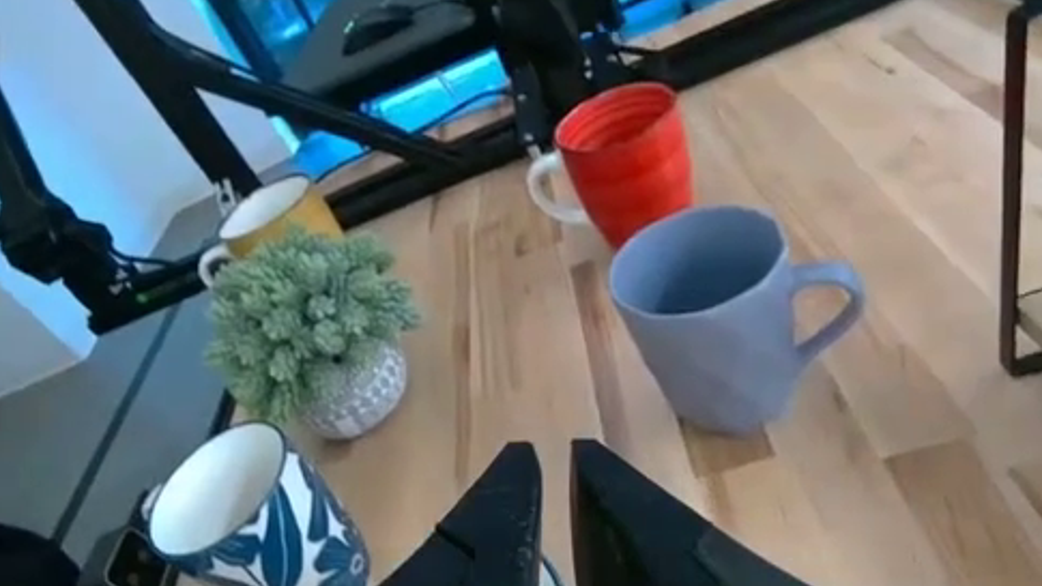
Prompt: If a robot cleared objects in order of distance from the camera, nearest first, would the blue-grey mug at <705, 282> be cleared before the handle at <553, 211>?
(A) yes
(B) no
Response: A

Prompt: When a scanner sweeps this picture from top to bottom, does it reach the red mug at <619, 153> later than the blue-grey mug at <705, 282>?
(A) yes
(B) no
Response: B

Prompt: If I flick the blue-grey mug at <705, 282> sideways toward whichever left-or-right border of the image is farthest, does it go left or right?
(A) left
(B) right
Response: A

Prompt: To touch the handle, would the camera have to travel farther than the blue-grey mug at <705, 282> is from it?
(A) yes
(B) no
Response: A

